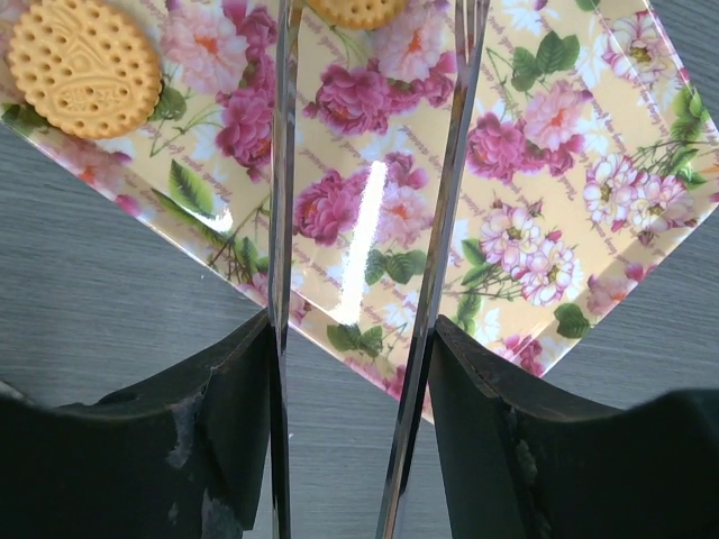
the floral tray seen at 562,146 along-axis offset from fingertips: 11 cm
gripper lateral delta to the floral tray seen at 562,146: right: 10 cm
